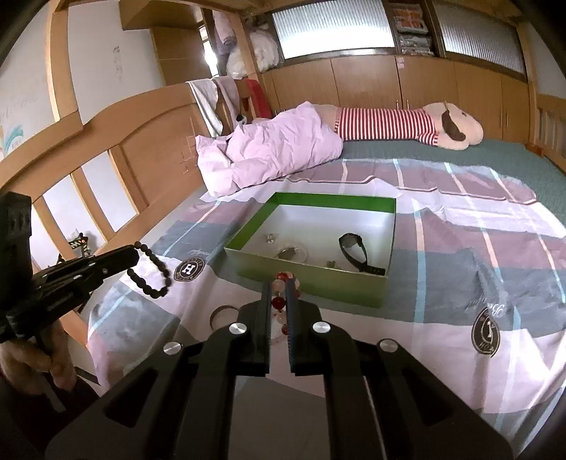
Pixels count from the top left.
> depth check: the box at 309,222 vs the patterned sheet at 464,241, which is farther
box
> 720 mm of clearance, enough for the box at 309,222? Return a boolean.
True
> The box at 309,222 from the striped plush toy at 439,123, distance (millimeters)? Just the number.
867
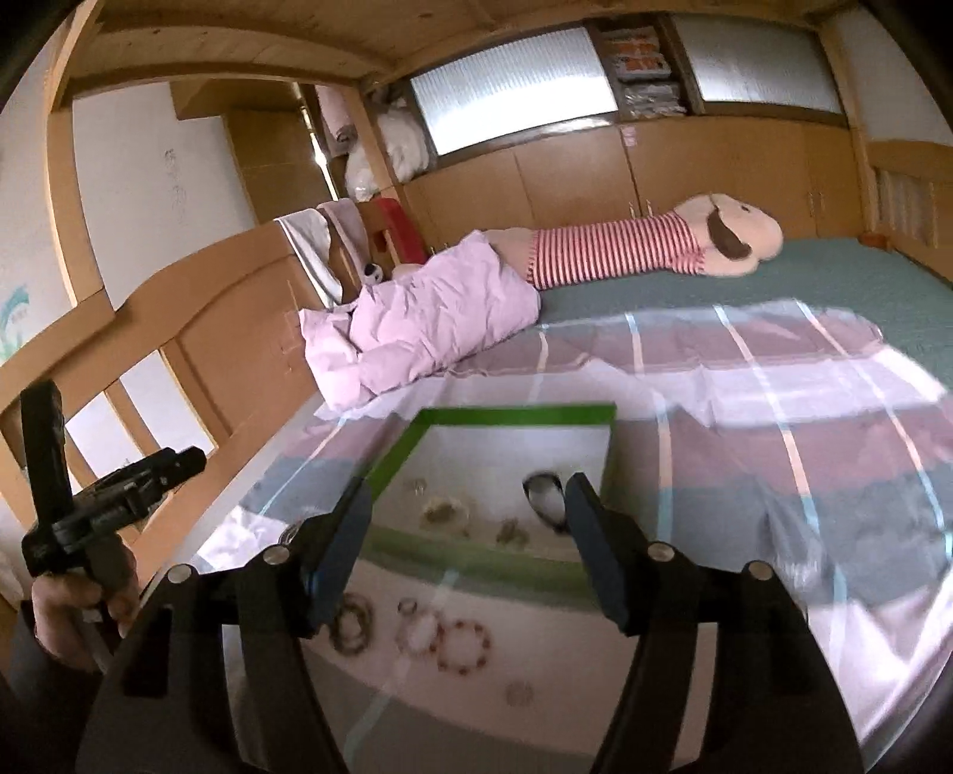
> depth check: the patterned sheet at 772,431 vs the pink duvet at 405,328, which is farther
pink duvet
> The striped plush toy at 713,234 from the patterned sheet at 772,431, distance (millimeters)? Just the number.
705
